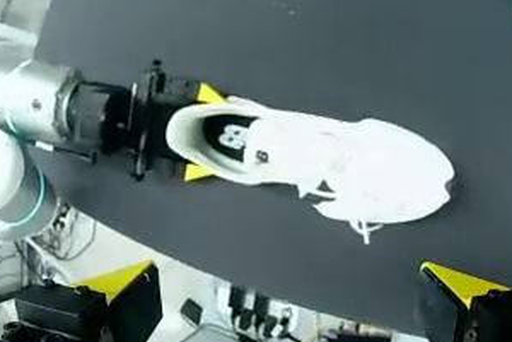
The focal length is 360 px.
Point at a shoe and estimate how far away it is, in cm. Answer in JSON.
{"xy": [369, 175], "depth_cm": 32.1}
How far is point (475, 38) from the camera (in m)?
0.372
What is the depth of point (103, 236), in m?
1.423
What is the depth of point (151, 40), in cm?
48.5
